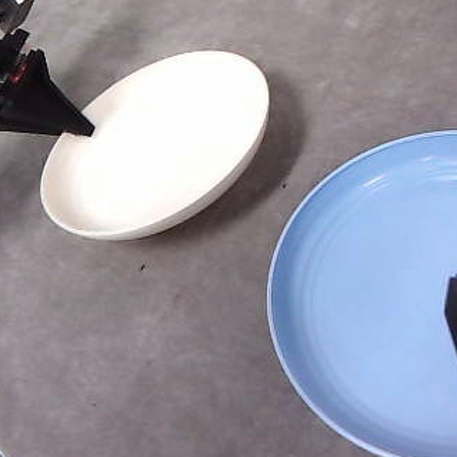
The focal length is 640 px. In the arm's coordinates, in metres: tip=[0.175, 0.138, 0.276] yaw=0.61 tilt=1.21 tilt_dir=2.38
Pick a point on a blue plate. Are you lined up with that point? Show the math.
Blue plate: at (399, 287)
Going straight down, the gripper lands: below the picture
Offset right in the picture ≈ 0.000 m
Offset up in the picture ≈ 0.144 m
Picture right, in the arm's axes = (cos(yaw), sin(yaw)) = (cos(0.61), sin(0.61)) = (0.820, 0.573)
Picture up, in the arm's axes = (-sin(yaw), cos(yaw)) = (-0.573, 0.820)
Move = offset right × picture right + offset up × picture up = 0.000 × (0.820, 0.573) + 0.144 × (-0.573, 0.820) = (-0.083, 0.118) m
New position = tip + move = (0.175, 0.138) + (-0.083, 0.118) = (0.092, 0.256) m
Length of the move = √((-0.083)² + 0.118²) = 0.144 m
Lined up (within 0.02 m)? 0.144 ≥ 0.02, so no
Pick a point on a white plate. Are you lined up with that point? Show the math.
White plate: at (156, 153)
Going straight down, the gripper lands: below the picture
Offset right in the picture ≈ -0.162 m
Offset up in the picture ≈ 0.304 m
Picture right, in the arm's axes = (cos(yaw), sin(yaw)) = (cos(0.61), sin(0.61)) = (0.820, 0.573)
Picture up, in the arm's axes = (-sin(yaw), cos(yaw)) = (-0.573, 0.820)
Move = offset right × picture right + offset up × picture up = -0.162 × (0.820, 0.573) + 0.304 × (-0.573, 0.820) = (-0.307, 0.156) m
New position = tip + move = (0.175, 0.138) + (-0.307, 0.156) = (-0.132, 0.294) m
Length of the move = √((-0.307)² + 0.156²) = 0.344 m
Lined up (within 0.02 m)? 0.344 ≥ 0.02, so no
